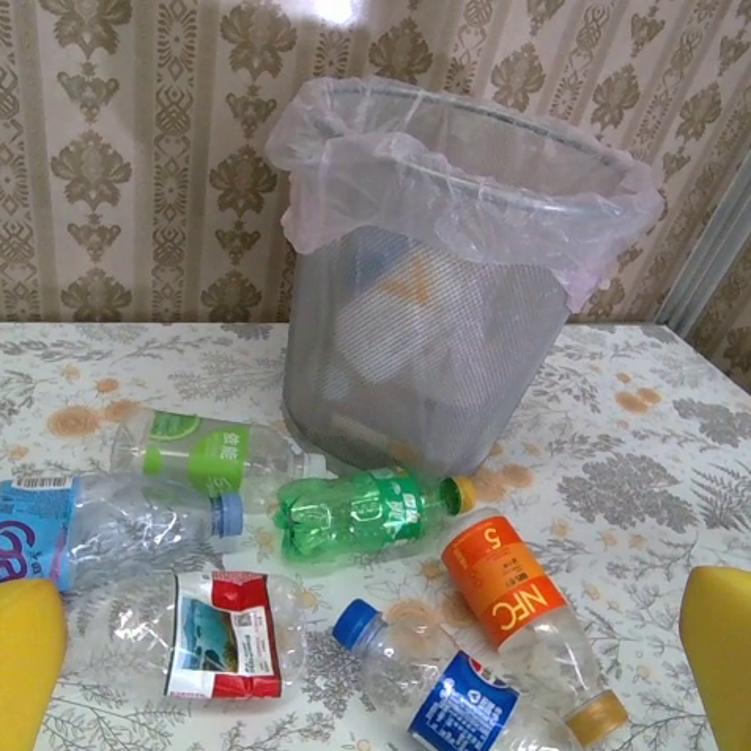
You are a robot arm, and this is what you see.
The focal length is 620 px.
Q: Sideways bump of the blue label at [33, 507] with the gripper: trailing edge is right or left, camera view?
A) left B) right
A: B
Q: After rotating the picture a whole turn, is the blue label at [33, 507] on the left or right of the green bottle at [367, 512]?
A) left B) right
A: A
